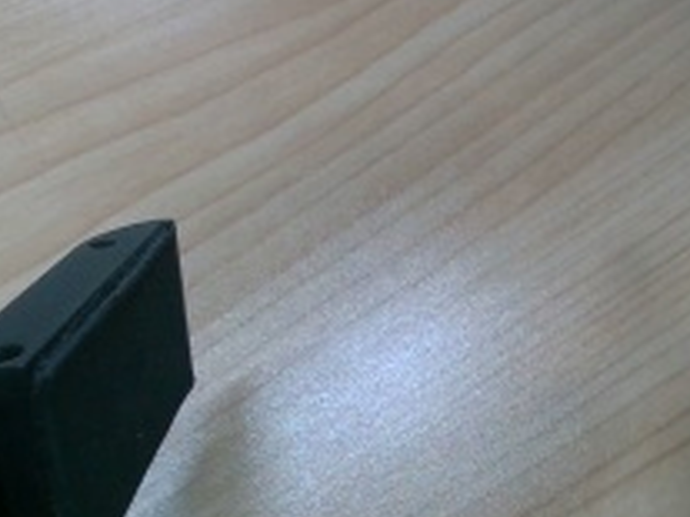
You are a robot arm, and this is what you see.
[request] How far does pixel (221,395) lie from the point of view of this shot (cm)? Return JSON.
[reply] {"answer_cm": 12.0}
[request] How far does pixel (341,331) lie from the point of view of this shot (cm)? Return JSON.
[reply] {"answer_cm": 12.4}
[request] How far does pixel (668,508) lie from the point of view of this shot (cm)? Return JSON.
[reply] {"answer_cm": 10.6}
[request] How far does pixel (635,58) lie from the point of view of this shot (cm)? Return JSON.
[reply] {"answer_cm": 15.2}
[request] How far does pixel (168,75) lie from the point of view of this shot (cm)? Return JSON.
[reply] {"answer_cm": 15.6}
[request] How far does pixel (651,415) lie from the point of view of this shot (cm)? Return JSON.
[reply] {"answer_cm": 11.4}
